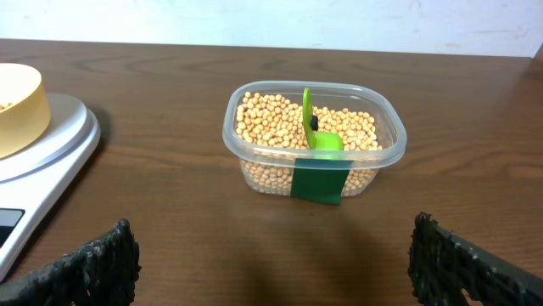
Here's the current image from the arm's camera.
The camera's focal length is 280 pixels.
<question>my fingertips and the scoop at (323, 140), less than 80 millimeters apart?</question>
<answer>nope</answer>
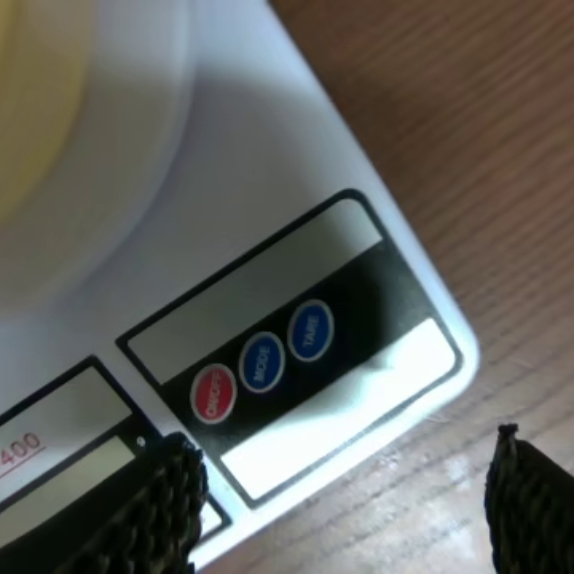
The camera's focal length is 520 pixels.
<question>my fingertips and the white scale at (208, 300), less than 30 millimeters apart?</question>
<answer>nope</answer>
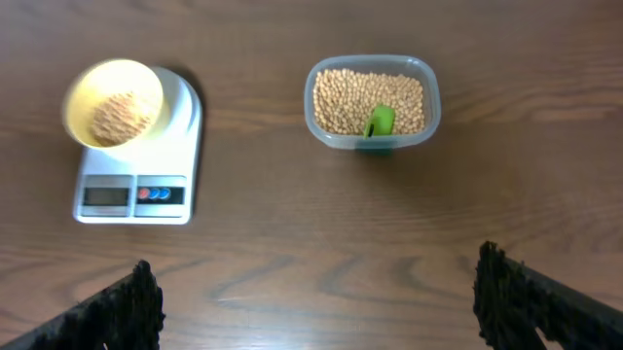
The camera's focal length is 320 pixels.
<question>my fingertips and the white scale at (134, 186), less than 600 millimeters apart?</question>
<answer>yep</answer>
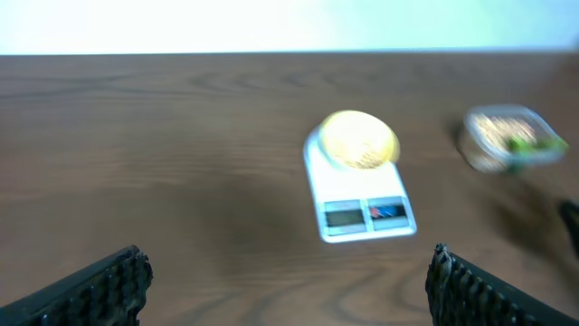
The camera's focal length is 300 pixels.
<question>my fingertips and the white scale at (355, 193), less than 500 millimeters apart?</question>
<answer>yep</answer>
